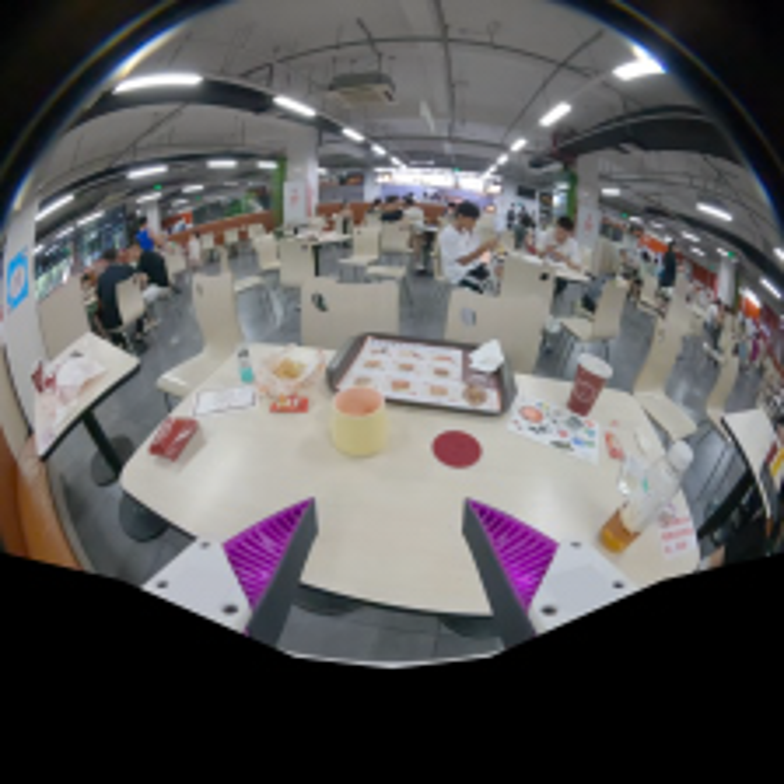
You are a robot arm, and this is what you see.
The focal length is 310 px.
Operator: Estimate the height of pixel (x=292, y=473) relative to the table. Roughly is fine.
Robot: around 0 mm
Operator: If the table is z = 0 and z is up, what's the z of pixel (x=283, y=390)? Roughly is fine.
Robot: around 24 mm
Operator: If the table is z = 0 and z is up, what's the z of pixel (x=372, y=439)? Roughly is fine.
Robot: around 41 mm
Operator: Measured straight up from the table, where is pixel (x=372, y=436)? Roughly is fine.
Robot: around 48 mm
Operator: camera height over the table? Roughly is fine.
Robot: around 396 mm
